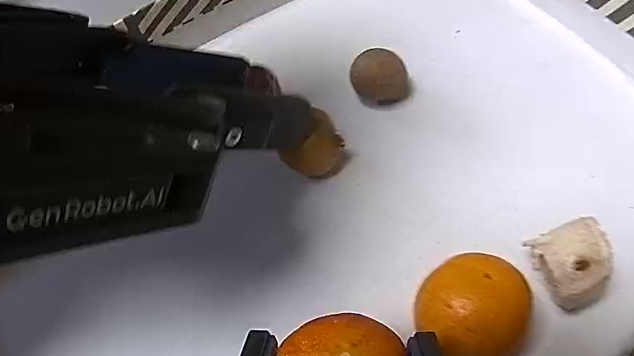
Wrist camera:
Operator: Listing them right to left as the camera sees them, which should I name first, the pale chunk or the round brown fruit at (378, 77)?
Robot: the pale chunk
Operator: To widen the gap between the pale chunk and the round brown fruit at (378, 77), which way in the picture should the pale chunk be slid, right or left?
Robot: right
